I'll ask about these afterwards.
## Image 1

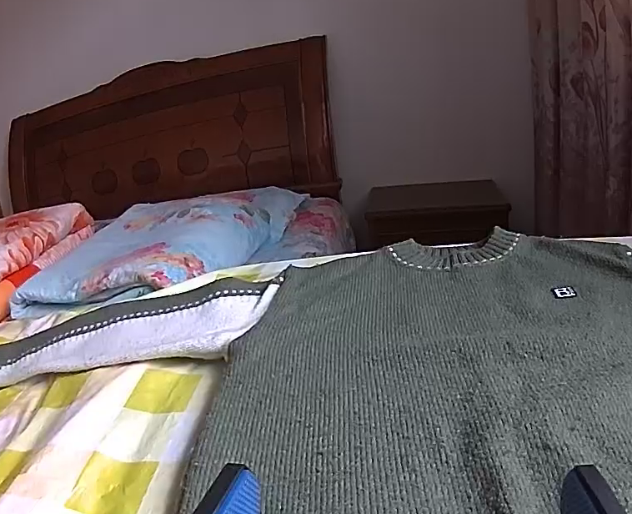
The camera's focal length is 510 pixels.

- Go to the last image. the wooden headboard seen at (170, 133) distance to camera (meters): 1.92
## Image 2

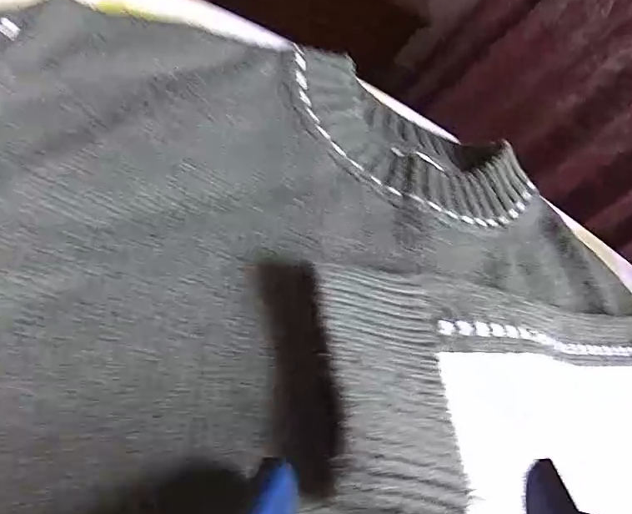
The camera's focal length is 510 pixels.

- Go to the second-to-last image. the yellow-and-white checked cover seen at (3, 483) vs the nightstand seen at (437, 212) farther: nightstand
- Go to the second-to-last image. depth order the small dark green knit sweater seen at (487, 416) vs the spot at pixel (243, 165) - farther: spot at pixel (243, 165)
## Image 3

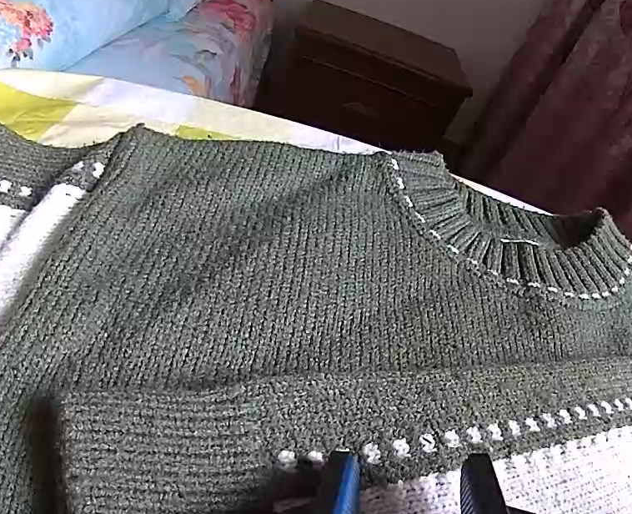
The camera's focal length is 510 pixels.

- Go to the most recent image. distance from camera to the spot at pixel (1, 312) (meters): 0.13
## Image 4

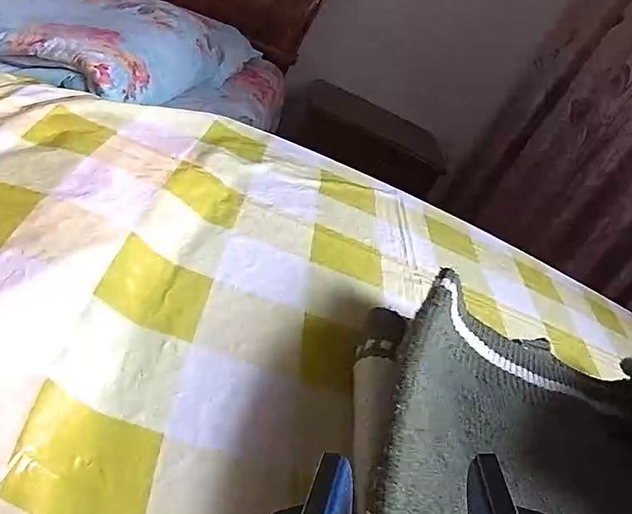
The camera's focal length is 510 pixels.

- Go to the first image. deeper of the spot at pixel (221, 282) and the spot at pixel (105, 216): spot at pixel (105, 216)
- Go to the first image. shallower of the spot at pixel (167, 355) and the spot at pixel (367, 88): spot at pixel (167, 355)
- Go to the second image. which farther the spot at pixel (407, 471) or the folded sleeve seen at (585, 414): folded sleeve seen at (585, 414)
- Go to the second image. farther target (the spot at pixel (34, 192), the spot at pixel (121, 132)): spot at pixel (121, 132)
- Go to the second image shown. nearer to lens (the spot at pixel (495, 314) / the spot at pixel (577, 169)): spot at pixel (495, 314)
